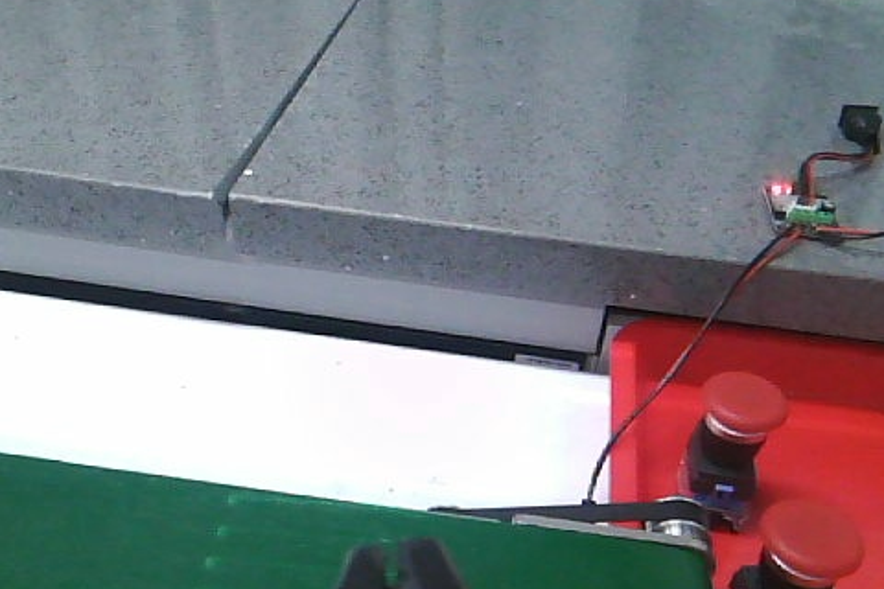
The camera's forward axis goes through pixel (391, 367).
From the gripper camera's point of view, where exactly is the red button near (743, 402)? Please answer with x, y, z in centimetres using the axes x right, y down, z forward.
(15.8, 1.6, 41.0)
